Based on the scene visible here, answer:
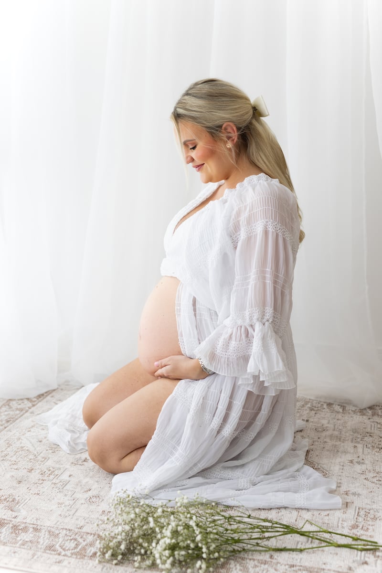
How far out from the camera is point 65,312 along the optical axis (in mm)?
3033

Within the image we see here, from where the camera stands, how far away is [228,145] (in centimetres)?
185

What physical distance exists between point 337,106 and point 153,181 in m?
0.86

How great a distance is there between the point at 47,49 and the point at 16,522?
209 cm

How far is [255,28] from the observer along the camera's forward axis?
2.55 m

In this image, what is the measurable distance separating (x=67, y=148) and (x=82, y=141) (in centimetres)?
8

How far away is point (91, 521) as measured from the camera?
5.28ft

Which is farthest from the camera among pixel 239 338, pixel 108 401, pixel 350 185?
pixel 350 185

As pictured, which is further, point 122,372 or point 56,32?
point 56,32

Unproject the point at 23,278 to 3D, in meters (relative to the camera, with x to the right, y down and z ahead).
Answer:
(-0.78, -0.04, 2.78)

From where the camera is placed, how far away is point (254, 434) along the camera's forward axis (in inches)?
72.4

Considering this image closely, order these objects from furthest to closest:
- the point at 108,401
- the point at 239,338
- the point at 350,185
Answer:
the point at 350,185
the point at 108,401
the point at 239,338

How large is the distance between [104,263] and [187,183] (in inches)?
25.8

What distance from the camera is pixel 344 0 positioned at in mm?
2469

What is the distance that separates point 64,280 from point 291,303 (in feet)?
4.93

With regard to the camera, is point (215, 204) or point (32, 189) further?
point (32, 189)

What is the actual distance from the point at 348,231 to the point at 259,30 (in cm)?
94

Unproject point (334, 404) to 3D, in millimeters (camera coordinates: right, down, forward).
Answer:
(607, 499, 2547)

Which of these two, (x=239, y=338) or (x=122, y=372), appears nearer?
(x=239, y=338)

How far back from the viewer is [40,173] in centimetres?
282

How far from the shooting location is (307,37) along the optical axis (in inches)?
99.5

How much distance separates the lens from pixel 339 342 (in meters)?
2.67

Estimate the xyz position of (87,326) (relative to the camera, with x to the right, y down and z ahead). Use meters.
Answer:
(-0.49, 0.19, 2.82)
